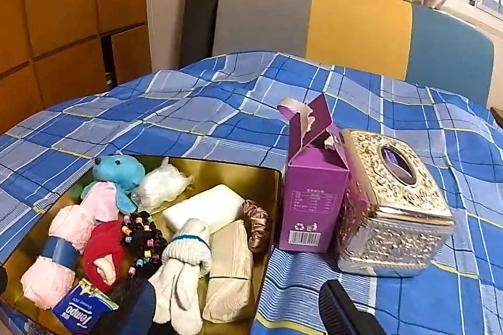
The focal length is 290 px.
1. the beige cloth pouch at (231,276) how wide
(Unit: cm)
Roughly 4.2 cm.
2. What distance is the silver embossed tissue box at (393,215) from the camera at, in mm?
Close to 241 mm.
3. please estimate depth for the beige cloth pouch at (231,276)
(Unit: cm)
Approximately 27.3 cm.
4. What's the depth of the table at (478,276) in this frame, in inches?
11.4 in or so.
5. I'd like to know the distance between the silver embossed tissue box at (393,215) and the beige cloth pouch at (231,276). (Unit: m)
Just about 0.165 m.
